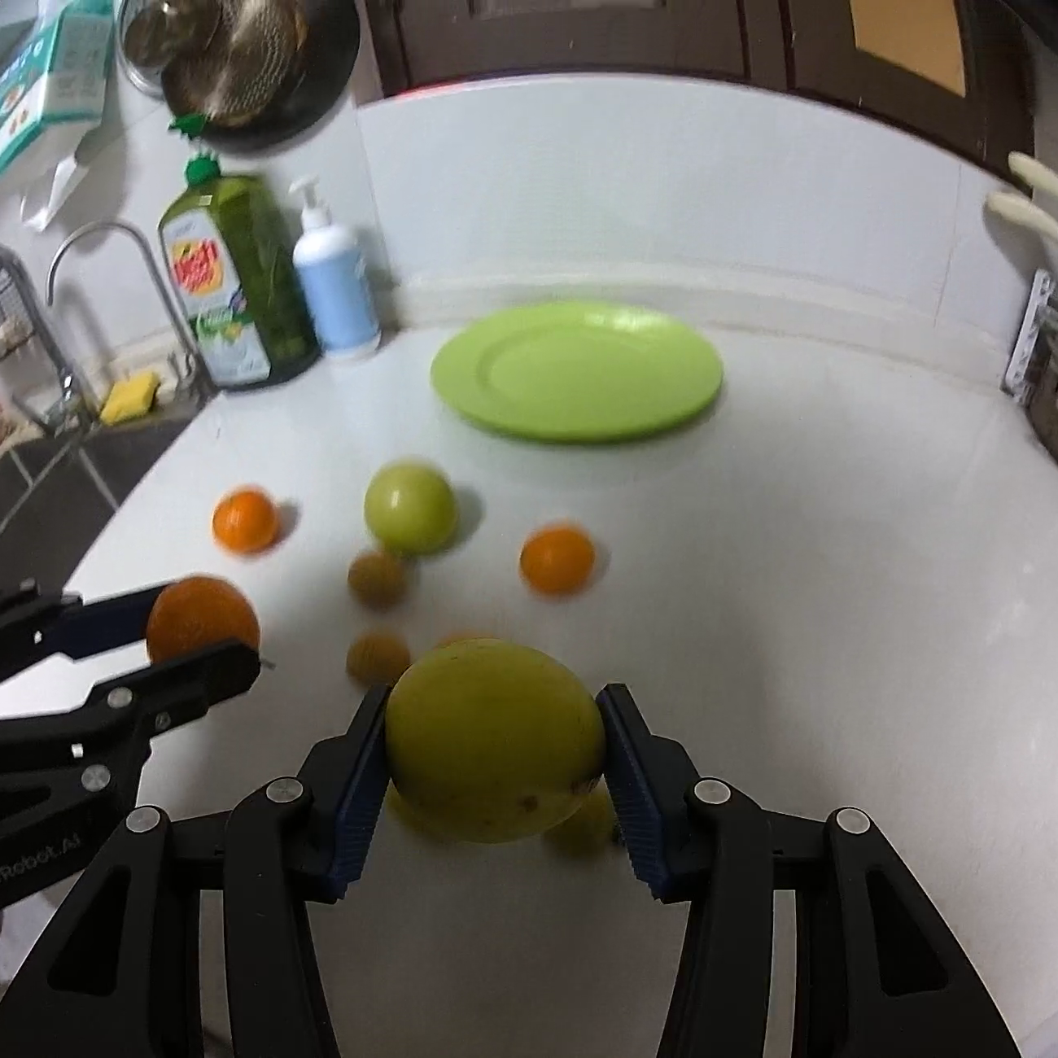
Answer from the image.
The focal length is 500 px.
Against the green plate seen at <582, 373>, in depth from the camera, the green apple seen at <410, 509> is closer.
The horizontal direction the dish soap bottle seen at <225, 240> must move in the image to reach the green apple is right.
compared to the green plate seen at <582, 373>, the dish soap bottle is more to the left in this shot.
Sliding the dish soap bottle over to the green apple would move it in the image in this vertical direction: down.
